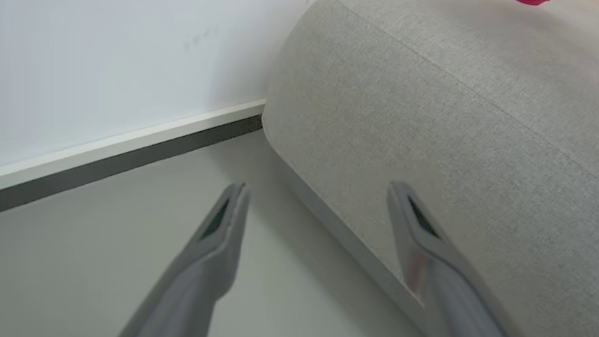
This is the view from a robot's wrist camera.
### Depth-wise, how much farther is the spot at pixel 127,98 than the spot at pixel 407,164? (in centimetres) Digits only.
12.5

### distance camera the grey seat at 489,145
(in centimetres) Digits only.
29.5

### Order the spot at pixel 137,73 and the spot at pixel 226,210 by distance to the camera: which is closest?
spot at pixel 226,210

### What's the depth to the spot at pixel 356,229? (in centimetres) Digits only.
42.8

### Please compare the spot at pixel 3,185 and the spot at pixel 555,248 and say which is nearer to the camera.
spot at pixel 555,248

